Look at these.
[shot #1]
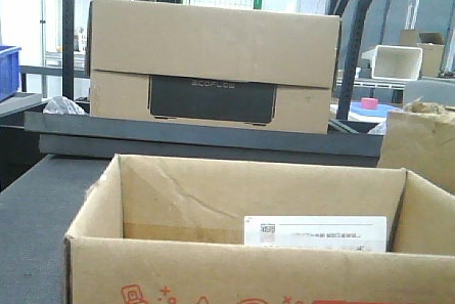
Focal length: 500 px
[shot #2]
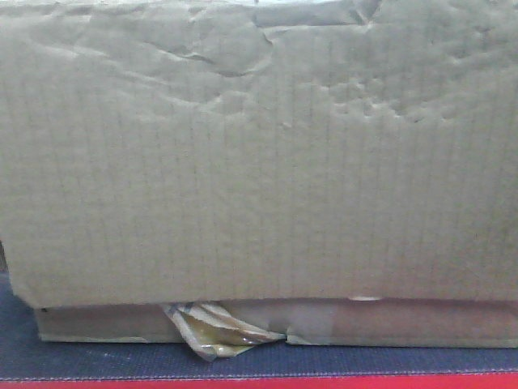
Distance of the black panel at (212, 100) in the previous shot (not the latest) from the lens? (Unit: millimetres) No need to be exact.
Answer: 973
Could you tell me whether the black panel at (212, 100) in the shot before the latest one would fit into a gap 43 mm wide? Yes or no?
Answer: no
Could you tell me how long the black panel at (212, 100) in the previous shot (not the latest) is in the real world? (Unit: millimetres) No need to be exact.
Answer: 241
